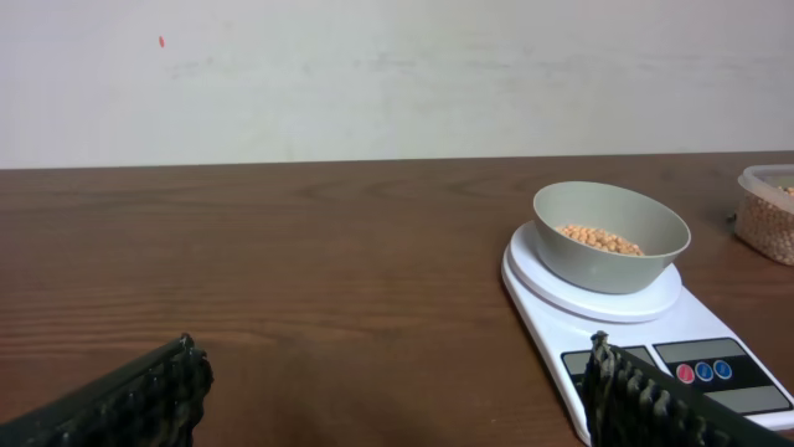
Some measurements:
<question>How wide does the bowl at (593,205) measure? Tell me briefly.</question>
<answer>The width of the bowl at (593,205) is 4.3 inches.</answer>
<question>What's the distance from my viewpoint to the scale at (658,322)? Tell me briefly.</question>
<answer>The camera sees the scale at (658,322) at a depth of 12.2 inches.</answer>
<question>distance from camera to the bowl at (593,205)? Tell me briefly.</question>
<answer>Along the camera's viewing axis, the bowl at (593,205) is 14.8 inches out.</answer>
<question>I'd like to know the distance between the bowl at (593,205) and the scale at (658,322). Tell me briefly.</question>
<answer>The estimated distance from the scale at (658,322) to the bowl at (593,205) is 4.6 inches.</answer>
